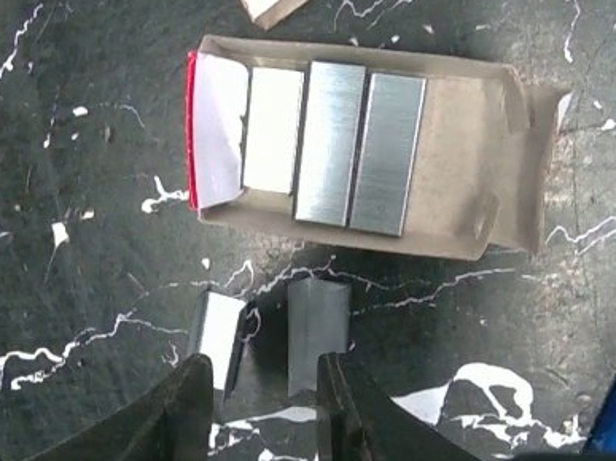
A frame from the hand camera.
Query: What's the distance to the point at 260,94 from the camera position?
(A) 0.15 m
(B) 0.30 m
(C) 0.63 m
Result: A
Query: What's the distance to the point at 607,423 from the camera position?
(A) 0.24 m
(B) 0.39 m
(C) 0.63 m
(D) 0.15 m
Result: D
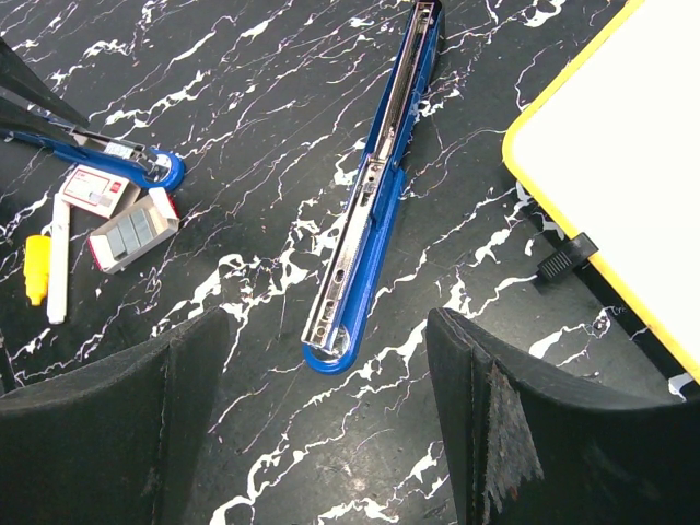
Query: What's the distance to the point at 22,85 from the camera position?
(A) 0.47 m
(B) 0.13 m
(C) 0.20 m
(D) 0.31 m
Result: D
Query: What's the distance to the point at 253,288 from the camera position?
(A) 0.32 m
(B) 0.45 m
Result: A
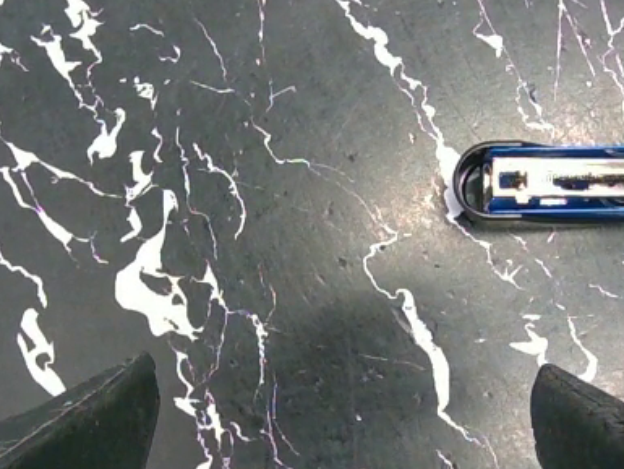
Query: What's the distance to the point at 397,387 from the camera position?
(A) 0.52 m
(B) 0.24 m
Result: B
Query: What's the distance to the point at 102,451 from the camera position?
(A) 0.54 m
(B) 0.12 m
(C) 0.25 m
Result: B
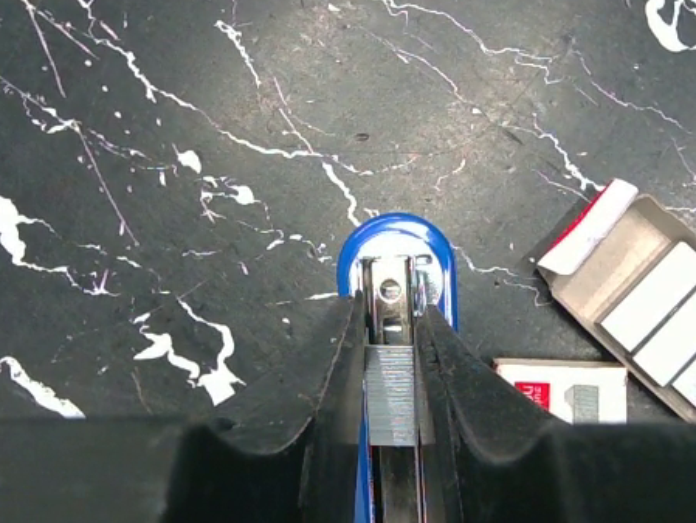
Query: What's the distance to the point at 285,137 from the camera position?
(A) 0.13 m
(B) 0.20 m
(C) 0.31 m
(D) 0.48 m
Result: B
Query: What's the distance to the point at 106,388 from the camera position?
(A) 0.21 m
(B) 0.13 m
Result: A
